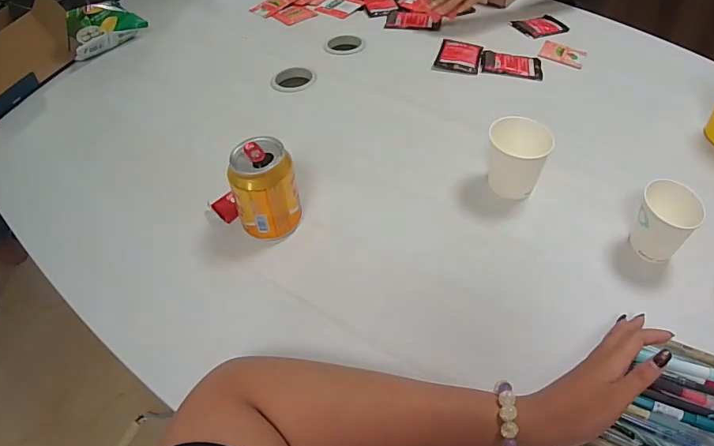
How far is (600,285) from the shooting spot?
0.433 metres

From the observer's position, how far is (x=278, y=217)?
1.517 ft

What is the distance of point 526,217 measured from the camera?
0.498m

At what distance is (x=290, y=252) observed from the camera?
481 millimetres

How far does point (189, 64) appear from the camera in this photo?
0.712m

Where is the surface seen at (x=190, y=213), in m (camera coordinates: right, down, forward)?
(-0.186, -0.010, 0.514)

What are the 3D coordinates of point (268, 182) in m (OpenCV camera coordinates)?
(-0.081, -0.036, 0.438)

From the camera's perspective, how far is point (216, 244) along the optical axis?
0.487 meters

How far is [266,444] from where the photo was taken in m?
0.272

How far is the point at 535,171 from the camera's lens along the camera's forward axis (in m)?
0.490

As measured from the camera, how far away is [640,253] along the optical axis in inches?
17.61
